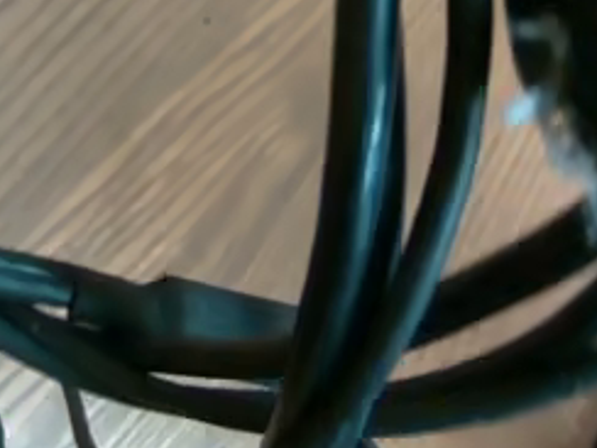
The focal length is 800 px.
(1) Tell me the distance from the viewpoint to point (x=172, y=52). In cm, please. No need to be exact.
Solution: The depth at point (x=172, y=52) is 37 centimeters.
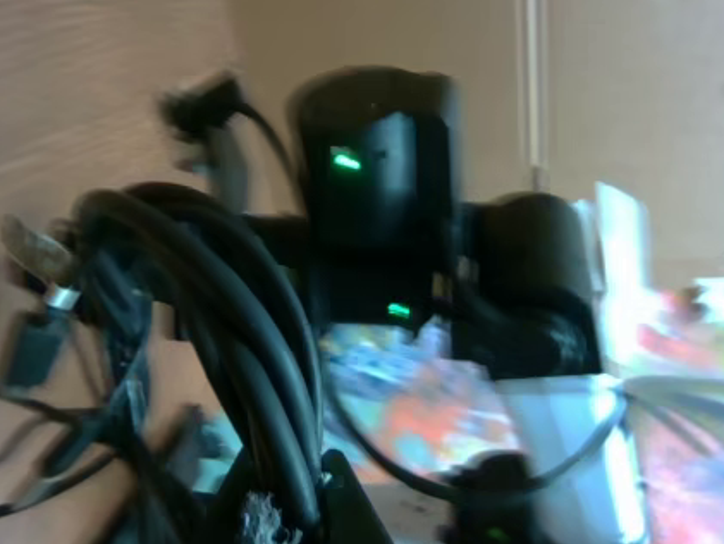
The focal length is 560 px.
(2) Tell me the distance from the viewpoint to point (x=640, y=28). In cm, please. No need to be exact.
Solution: The depth at point (x=640, y=28) is 77 centimeters.
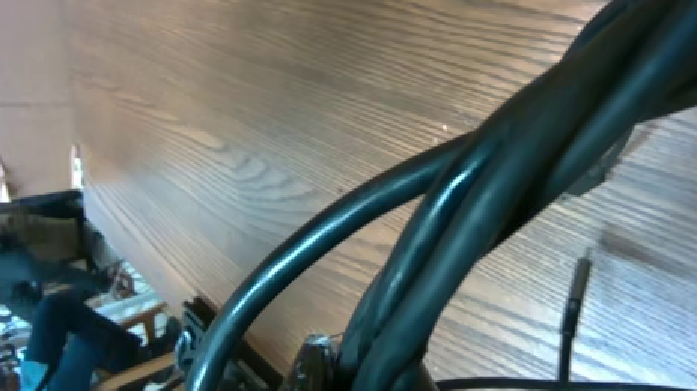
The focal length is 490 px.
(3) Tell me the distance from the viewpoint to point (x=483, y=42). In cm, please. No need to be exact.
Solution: The depth at point (x=483, y=42) is 25 centimeters.
